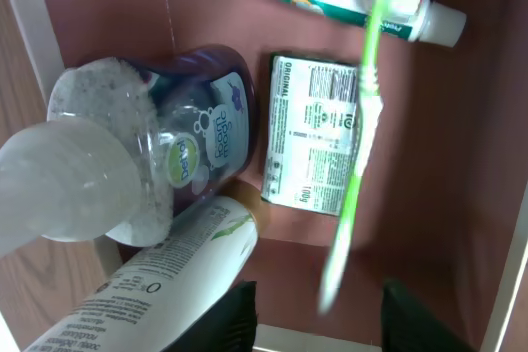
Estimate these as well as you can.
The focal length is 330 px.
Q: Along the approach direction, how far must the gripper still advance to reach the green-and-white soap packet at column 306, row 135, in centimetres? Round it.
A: About 10 cm, forward only.
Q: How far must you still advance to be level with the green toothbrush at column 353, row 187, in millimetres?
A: Still 95 mm.
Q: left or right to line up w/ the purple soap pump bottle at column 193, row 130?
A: I'd say left.
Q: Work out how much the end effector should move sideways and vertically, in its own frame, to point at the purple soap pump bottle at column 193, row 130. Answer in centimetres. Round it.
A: It's 5 cm to the left and 3 cm up.
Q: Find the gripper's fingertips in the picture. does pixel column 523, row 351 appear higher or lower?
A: Pixel column 523, row 351 is lower in the picture.
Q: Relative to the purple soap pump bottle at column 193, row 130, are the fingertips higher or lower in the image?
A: The fingertips are lower in the image.
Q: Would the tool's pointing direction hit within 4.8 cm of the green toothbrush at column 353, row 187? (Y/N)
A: Y
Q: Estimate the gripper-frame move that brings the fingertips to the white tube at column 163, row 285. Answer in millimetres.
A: In the end effector's own frame, reaching the white tube at column 163, row 285 takes a move of 64 mm to the left, 32 mm down and 36 mm forward.
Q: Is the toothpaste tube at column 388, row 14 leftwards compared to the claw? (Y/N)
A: N
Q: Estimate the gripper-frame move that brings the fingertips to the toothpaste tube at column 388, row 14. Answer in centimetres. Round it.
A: Measured from the fingertips in the end effector's frame, the toothpaste tube at column 388, row 14 lies 4 cm to the right, 8 cm up and 10 cm forward.
